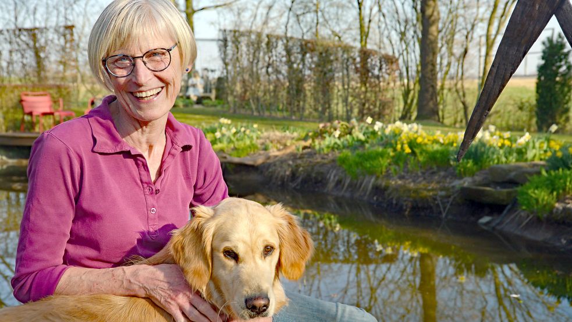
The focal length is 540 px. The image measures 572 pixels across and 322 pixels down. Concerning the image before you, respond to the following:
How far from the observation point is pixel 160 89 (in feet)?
8.16

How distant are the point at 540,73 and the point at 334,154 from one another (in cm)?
937

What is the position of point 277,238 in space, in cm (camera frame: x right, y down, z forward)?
(-4, 34, 238)

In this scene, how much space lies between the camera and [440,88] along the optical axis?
18922mm

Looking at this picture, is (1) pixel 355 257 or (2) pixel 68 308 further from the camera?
(1) pixel 355 257

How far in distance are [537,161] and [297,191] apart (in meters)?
3.81

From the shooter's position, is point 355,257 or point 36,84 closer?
point 355,257

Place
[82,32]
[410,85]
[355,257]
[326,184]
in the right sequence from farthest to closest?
1. [410,85]
2. [82,32]
3. [326,184]
4. [355,257]

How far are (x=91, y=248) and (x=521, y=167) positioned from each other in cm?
622

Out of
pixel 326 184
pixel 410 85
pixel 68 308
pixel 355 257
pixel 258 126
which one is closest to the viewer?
pixel 68 308

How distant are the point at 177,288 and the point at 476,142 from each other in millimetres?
6488

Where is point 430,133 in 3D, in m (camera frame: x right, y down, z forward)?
(2.65, -0.51, 9.78)

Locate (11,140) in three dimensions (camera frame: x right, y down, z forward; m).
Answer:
(-6.42, -0.48, 12.51)

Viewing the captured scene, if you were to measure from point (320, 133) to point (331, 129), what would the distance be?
0.77 ft

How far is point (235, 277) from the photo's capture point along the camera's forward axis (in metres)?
2.18

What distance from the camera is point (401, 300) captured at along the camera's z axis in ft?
15.0

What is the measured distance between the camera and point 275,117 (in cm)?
1648

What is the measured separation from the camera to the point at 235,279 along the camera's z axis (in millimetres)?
2174

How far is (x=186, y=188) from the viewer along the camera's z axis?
8.80 ft

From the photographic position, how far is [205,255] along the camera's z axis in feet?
7.34

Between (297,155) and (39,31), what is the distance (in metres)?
9.97

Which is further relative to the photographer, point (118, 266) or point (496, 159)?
point (496, 159)

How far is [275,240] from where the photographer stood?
7.75 ft
